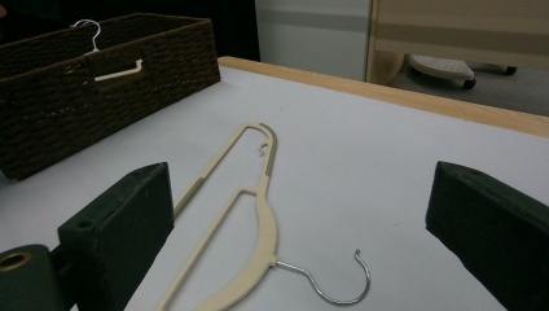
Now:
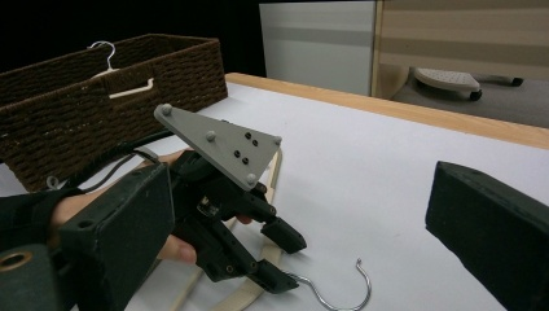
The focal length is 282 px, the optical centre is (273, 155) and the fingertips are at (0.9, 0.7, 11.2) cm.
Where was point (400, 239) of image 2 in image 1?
[399, 228]
